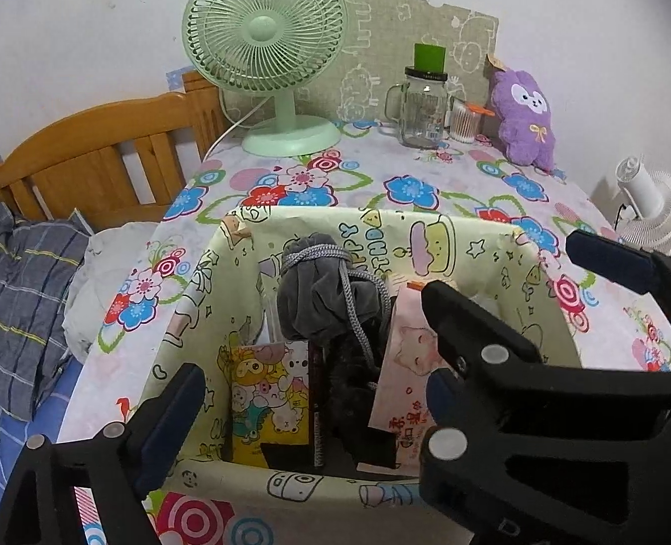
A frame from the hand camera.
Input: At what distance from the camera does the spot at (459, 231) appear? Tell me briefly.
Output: Maybe 184 mm.
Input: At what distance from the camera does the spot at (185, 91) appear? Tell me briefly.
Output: Maybe 491 mm.
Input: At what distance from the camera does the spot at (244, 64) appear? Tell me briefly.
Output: Maybe 322 mm.
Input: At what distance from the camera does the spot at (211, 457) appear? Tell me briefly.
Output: Maybe 131 mm.
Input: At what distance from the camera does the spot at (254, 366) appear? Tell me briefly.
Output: Maybe 160 mm.
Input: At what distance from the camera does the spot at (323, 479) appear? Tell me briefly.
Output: Maybe 87 mm.
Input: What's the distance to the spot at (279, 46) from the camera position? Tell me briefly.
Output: Close to 308 mm.
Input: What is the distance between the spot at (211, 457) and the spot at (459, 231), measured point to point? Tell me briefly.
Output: About 196 mm, straight-line.
